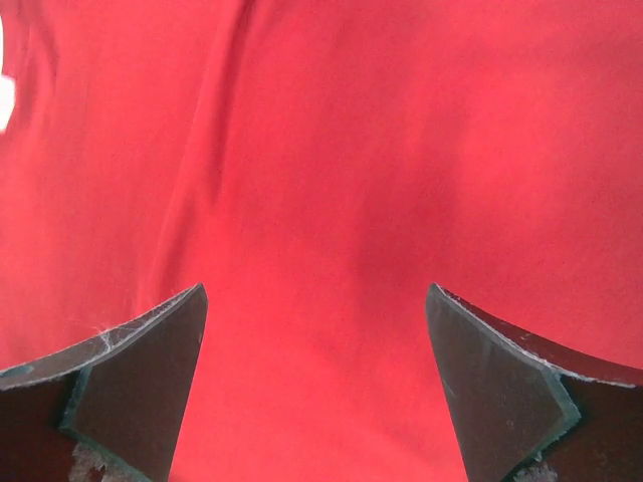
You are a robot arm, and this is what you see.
What distance separates pixel <266, 157> from pixel <558, 445> in centimetres? Number only.
Answer: 23.8
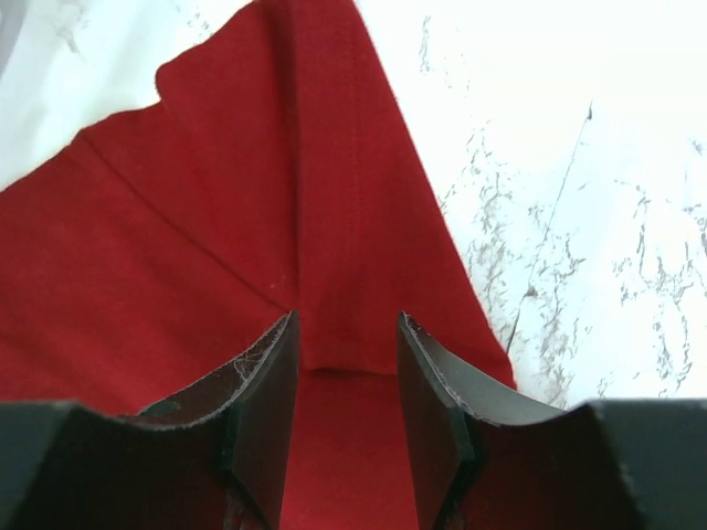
What distance separates pixel <299, 428> from pixel <485, 509> in centimetres? Number only.
Answer: 12.6
